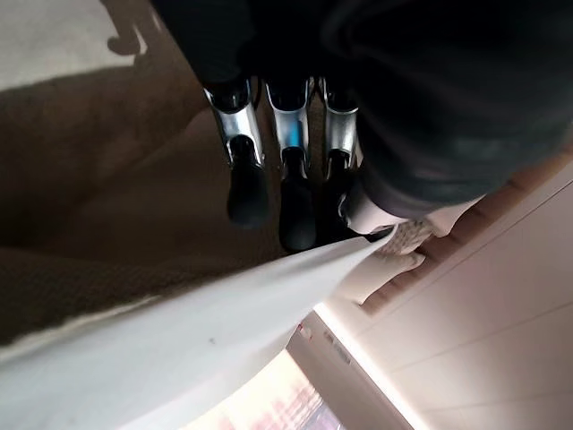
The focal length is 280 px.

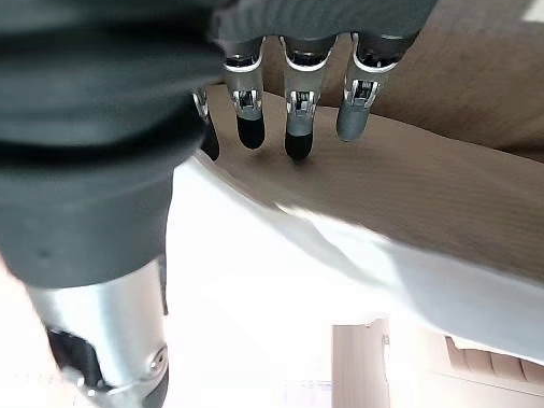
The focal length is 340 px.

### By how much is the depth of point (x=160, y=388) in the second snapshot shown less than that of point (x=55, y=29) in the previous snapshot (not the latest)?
0.080 m

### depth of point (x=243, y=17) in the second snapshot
~0.077 m

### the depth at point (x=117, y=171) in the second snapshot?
~0.062 m

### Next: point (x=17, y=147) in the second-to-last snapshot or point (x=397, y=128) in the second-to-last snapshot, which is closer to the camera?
point (x=397, y=128) in the second-to-last snapshot

